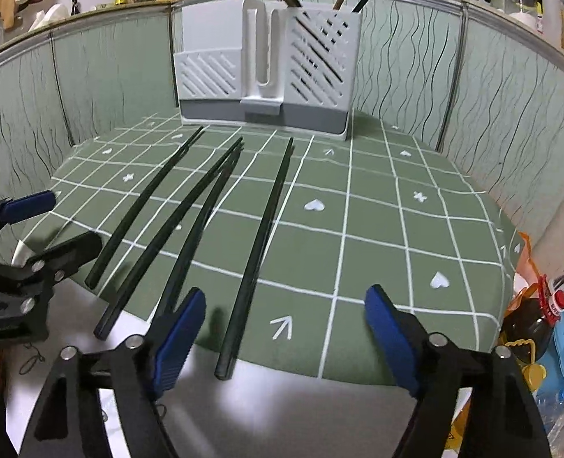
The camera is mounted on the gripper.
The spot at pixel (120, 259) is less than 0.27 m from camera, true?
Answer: Yes.
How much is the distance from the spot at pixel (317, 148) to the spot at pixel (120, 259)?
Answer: 0.22 m.
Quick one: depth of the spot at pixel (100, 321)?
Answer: 0.12 m.
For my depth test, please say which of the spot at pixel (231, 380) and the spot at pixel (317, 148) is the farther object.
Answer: The spot at pixel (317, 148).
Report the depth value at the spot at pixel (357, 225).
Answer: 0.18 m.
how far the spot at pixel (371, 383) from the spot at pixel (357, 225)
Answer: 0.11 m.
